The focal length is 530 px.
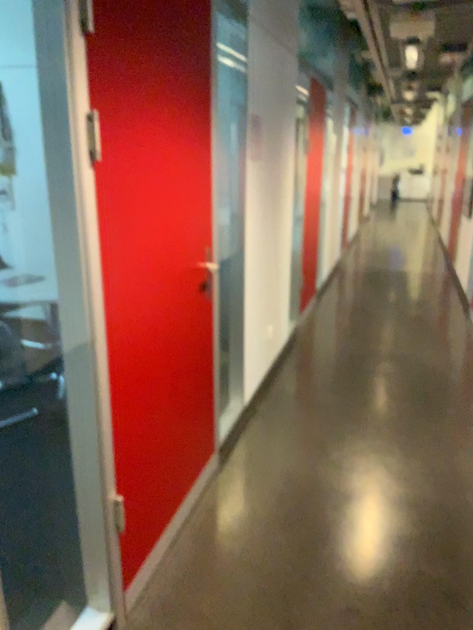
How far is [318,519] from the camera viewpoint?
2295 millimetres

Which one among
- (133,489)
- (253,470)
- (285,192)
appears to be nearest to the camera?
(133,489)

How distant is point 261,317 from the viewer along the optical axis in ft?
11.2

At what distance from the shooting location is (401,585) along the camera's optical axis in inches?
75.7

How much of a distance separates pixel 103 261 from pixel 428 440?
220 cm

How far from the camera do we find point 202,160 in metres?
2.13

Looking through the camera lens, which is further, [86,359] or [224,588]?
[224,588]

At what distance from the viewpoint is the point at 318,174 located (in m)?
4.93

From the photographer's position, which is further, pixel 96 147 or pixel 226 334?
pixel 226 334

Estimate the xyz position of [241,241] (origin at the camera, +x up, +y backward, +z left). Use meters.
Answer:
(0.37, -2.93, -0.03)

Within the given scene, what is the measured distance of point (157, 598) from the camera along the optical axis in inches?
73.0

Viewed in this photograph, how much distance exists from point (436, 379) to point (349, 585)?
2.08 metres

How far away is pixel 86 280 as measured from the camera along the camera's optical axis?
142 centimetres

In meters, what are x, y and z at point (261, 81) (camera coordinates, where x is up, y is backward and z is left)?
(1.28, -3.02, -0.14)

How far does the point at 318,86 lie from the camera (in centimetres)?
480

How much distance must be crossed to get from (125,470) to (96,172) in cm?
92

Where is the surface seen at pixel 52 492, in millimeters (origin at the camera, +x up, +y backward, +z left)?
(-869, -2516, 866)

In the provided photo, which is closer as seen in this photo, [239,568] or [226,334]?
[239,568]

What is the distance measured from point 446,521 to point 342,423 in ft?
2.87

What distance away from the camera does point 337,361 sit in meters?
3.86

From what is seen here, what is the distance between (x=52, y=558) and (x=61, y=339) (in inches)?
45.0

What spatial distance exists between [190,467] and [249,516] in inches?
13.1

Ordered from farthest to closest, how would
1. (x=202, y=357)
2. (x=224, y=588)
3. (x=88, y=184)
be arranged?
(x=202, y=357), (x=224, y=588), (x=88, y=184)
